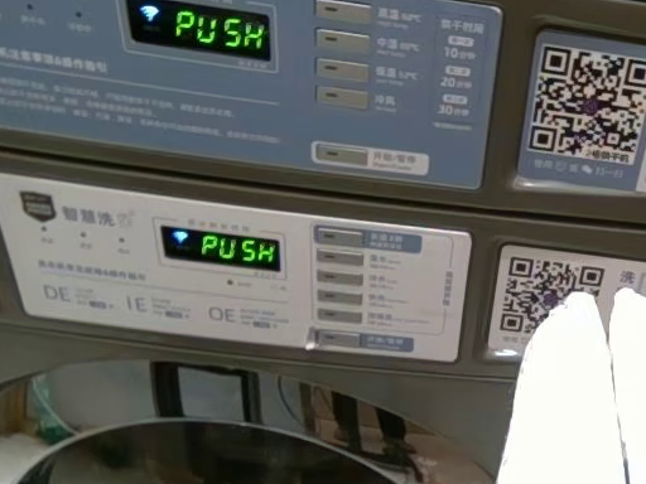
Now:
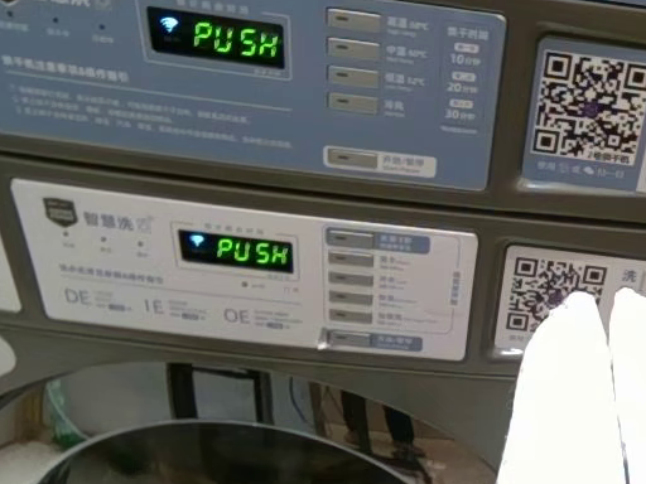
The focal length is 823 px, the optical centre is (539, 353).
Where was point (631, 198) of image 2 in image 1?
[630, 198]
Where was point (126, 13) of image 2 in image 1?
[104, 0]
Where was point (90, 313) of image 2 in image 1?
[70, 310]
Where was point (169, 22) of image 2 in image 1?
[149, 10]
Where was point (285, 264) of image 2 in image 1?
[272, 262]
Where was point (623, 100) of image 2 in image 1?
[624, 97]
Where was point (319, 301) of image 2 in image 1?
[308, 300]
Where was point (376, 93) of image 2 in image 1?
[366, 88]
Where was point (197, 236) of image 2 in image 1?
[180, 232]
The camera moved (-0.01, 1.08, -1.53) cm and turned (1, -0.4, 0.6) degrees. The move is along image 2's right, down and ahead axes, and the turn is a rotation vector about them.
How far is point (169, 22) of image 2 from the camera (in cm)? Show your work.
Match in image 1: (149, 10)
Lens distortion: small
Without the rotation = (149, 10) rotated by (-1, 0.4, -0.6) degrees = (155, 32)
Disparity in x = 155 − 169 = -14 px
Pixels from centre = 155 − 539 = -384 px
Depth = (focal length × move right − pixels from centre × move ahead) ÷ disparity = (823 × (-0.01) − (-384) × (-1.53)) ÷ (-14) = (-8.23 − 587.52) ÷ (-14) = -595.75 ÷ (-14) = 42.6 cm
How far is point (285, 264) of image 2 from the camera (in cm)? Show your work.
Match in image 1: (272, 262)
Lens distortion: small
Without the rotation = (272, 262) rotated by (-1, 0.4, -0.6) degrees = (278, 279)
Disparity in y = 279 − 264 = 15 px
Pixels from centre = 279 − 353 = -74 px
Depth = (focal length × move down − pixels from centre × move ahead) ÷ disparity = (823 × 1.08 − (-74) × (-1.53)) ÷ 15 = (888.84 − 113.22) ÷ 15 = 775.62 ÷ 15 = 51.7 cm
